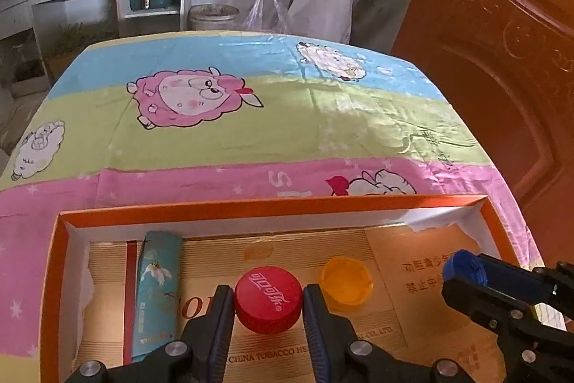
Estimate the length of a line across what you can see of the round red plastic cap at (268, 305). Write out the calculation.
Real size ≈ 3.0 cm
Edge pixels: (268, 266), (268, 334)
Size in pixels = 334 − 266 = 68 px
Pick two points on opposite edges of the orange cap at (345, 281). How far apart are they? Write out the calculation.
Real size ≈ 3.2 cm
Edge pixels: (334, 256), (357, 308)
Size in pixels = √((357 − 334)² + (308 − 256)²) = 57 px
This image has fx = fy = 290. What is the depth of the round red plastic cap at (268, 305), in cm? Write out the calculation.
Depth = focal length × real size ÷ size in pixels = 290 × 3.0 ÷ 68 = 12.8 cm
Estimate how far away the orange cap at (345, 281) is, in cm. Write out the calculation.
Depth = focal length × real size ÷ size in pixels = 290 × 3.2 ÷ 57 = 16.3 cm
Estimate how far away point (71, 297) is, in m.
0.12
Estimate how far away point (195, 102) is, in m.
0.24
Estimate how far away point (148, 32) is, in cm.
118.4
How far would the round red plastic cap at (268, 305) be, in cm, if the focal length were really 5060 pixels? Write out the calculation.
Depth = focal length × real size ÷ size in pixels = 5060 × 3.0 ÷ 68 = 223.2 cm
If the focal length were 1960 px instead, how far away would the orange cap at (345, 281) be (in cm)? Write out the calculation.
Depth = focal length × real size ÷ size in pixels = 1960 × 3.2 ÷ 57 = 110.0 cm
